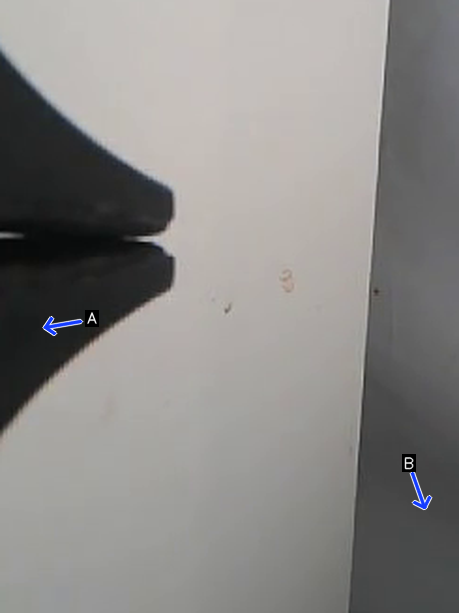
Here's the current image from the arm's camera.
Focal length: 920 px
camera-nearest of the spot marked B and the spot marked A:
The spot marked A.
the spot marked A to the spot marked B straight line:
91.6 cm.
